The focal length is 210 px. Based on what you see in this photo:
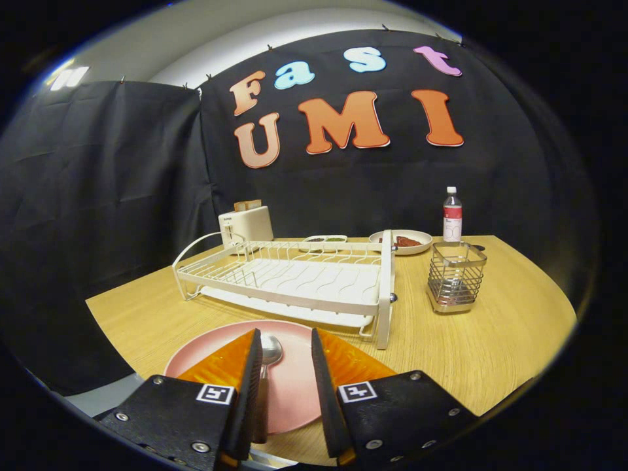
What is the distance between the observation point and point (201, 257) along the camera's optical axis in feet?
2.23

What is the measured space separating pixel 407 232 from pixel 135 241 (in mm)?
1140

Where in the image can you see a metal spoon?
(271,350)

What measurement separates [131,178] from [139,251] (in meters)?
0.42

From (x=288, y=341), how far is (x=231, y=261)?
1.368 ft

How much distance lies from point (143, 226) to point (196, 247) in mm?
316

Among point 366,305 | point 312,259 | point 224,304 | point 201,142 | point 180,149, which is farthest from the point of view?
point 201,142

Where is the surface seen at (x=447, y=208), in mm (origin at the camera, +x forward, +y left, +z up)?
(524, -386, 91)

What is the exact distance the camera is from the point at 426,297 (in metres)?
0.30

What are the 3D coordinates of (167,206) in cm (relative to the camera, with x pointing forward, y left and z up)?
(89.2, 72.8, 18.0)

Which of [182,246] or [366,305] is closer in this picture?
[366,305]

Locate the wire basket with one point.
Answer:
(455, 275)

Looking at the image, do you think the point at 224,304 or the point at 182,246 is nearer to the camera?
the point at 224,304

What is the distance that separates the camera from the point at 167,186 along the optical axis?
0.89 meters

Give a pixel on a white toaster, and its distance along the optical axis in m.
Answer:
(246, 224), 0.648 m

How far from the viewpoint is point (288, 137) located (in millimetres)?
841

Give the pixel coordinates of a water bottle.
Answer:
(452,222)

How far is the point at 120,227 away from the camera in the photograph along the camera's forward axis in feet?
2.23

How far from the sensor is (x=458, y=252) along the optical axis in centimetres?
30.1

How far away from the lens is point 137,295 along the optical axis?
1.309ft

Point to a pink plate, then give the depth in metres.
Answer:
(287, 399), 0.138 metres

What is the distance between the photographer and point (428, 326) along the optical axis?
23.2cm

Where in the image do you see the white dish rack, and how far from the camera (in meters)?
(310, 278), 0.430 meters
